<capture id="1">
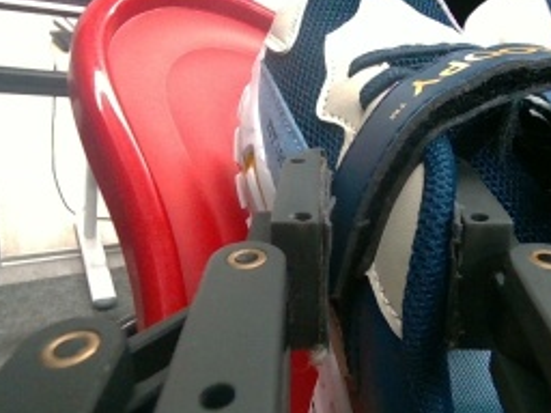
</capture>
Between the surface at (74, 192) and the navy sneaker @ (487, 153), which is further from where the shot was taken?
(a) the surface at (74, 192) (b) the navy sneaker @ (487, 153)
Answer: a
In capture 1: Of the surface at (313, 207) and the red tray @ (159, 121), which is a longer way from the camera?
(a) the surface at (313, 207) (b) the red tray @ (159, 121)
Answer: b
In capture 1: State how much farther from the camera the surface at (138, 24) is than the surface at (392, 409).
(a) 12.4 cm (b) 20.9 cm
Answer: a
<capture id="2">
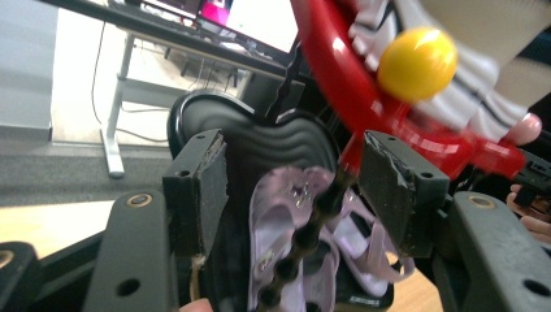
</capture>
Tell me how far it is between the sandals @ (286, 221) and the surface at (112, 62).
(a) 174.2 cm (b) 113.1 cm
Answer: a
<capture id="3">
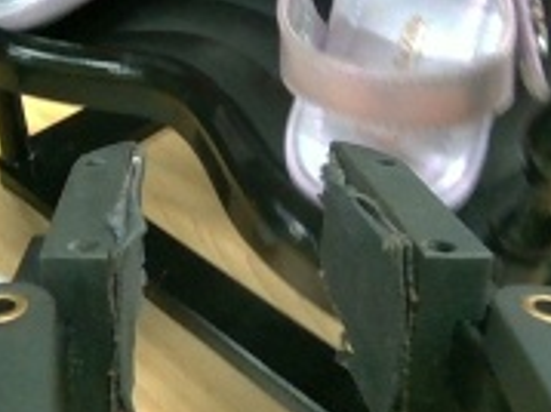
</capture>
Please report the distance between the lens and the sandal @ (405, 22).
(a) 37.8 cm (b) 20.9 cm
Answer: b
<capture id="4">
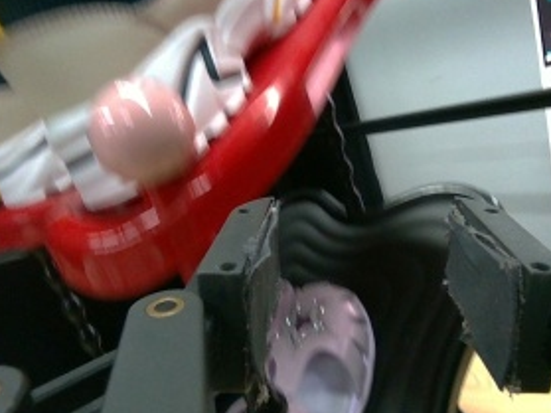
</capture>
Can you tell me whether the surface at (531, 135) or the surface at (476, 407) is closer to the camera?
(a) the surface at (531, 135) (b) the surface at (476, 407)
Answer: b
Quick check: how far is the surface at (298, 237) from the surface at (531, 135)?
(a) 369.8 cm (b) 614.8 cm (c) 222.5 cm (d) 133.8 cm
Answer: d
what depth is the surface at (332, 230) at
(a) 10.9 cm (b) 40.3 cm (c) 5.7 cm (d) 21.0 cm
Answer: b
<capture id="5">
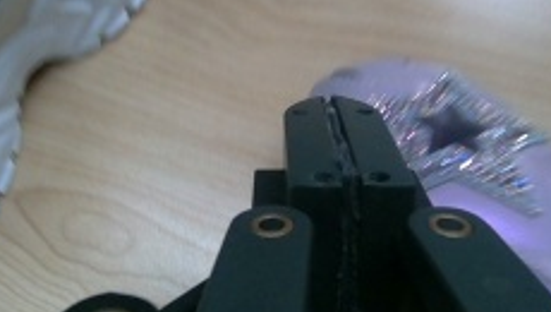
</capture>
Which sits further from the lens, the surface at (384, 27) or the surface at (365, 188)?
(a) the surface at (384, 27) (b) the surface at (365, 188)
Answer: a
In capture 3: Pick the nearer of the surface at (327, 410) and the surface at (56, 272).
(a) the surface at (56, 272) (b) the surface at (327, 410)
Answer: a
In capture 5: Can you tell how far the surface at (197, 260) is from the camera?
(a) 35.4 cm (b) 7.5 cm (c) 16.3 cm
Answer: c
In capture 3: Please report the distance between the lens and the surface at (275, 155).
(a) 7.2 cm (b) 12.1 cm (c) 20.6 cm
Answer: c
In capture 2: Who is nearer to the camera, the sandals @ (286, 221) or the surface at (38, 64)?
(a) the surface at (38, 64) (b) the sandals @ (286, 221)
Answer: b
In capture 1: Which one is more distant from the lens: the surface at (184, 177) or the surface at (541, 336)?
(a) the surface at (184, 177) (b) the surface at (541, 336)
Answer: a
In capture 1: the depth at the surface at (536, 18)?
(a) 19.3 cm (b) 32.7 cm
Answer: a
